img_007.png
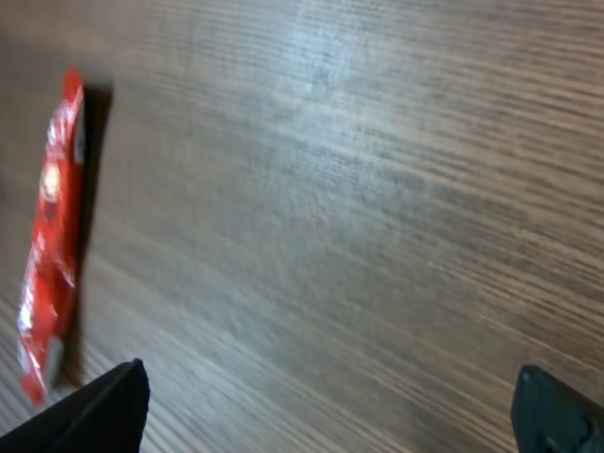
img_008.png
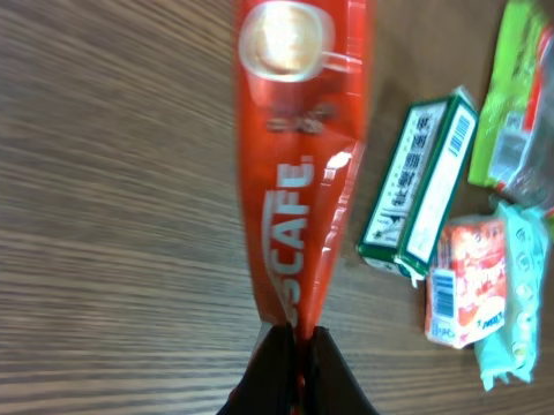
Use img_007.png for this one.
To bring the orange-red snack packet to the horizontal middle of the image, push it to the right.
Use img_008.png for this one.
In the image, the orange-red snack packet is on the right.
